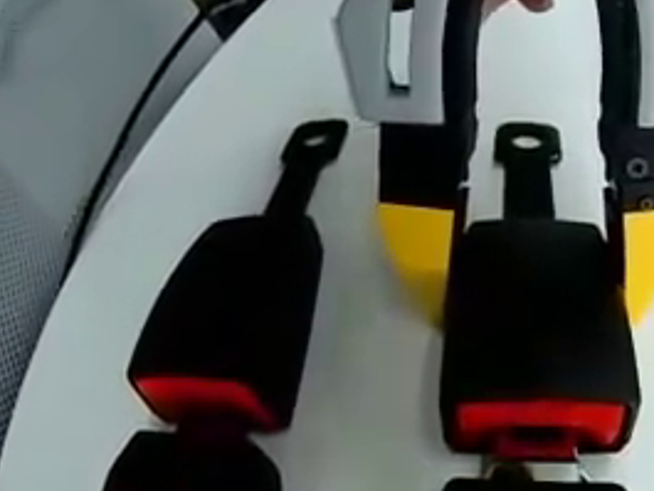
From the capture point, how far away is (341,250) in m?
0.20

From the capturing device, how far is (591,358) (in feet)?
0.38

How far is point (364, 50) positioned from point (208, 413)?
10.8 cm

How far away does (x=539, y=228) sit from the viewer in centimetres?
15.2

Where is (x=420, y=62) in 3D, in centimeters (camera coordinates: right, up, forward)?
(1.9, 4.5, 12.1)

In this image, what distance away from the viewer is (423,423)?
0.15 metres

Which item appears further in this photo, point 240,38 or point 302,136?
point 240,38

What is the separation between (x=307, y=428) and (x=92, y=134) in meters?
0.23

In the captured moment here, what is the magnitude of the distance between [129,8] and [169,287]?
0.24 metres

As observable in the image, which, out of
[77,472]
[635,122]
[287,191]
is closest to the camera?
[635,122]

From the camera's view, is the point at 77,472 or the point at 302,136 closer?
the point at 77,472

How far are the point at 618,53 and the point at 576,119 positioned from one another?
0.446ft

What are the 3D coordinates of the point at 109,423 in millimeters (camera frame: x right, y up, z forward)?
(-87, -60, 181)

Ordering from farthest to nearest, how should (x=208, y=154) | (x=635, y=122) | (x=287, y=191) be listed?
(x=208, y=154)
(x=287, y=191)
(x=635, y=122)

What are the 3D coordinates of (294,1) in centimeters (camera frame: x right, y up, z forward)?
(-4.3, 21.2, 42.4)

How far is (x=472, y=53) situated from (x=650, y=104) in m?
0.05

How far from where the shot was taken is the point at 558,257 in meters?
0.14

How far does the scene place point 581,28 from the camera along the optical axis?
300 millimetres

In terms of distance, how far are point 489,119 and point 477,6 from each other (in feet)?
0.43

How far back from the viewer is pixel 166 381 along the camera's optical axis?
0.15 meters

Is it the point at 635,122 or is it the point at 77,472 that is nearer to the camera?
the point at 635,122

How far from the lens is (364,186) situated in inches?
8.94

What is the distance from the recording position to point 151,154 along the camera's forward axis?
0.991ft
